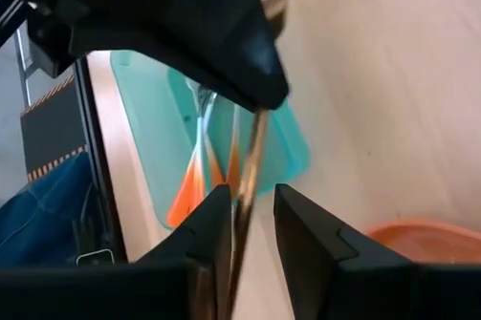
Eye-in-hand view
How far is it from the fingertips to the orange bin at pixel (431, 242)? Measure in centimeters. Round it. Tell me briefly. 17 centimetres away.
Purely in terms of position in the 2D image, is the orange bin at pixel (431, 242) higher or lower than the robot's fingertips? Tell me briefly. The orange bin at pixel (431, 242) is lower in the 2D image.
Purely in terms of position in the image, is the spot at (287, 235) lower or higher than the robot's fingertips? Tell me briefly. The spot at (287, 235) is lower in the image.
